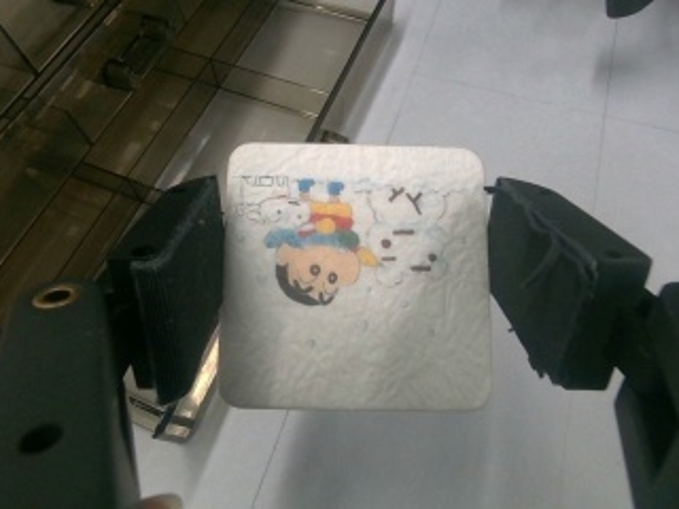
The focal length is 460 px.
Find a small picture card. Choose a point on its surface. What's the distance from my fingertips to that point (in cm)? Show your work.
Where the fingertips would meet: pixel (345, 234), depth ≈ 10.8 cm
Small picture card: pixel (357, 306), depth ≈ 8.8 cm
Ahead = object depth - fingertip depth = 8.8 - 10.8 = -2.0 cm
Right of the fingertips ≈ 0.2 cm
Down from the fingertips ≈ 1.4 cm
Total distance = √(ahead² + right² + down²) = √((-2.0)² + 0.2² + 1.4²) = 2.4 cm
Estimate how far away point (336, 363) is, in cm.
8.6
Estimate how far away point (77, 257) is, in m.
0.18
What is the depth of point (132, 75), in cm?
17.0
